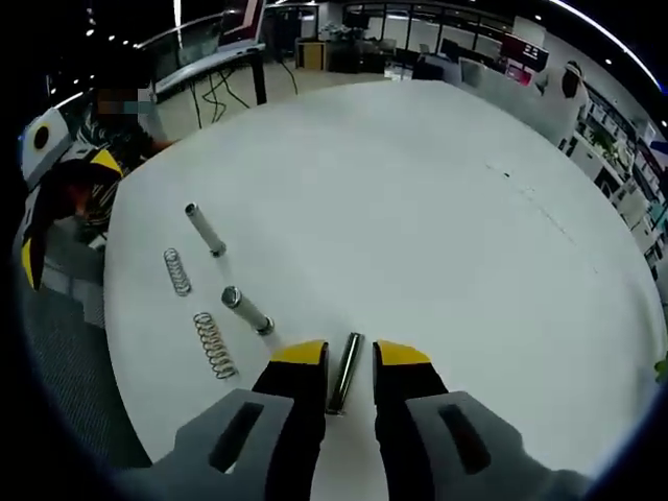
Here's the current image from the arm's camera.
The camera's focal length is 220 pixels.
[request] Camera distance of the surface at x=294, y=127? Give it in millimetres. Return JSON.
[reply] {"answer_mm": 331}
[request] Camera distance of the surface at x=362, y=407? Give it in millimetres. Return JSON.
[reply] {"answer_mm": 117}
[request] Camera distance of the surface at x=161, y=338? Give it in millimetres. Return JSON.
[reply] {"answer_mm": 133}
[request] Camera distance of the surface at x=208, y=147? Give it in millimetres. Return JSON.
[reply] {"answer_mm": 308}
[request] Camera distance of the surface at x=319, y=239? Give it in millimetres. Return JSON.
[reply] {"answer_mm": 195}
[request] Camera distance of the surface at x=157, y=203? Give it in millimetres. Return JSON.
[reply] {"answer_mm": 231}
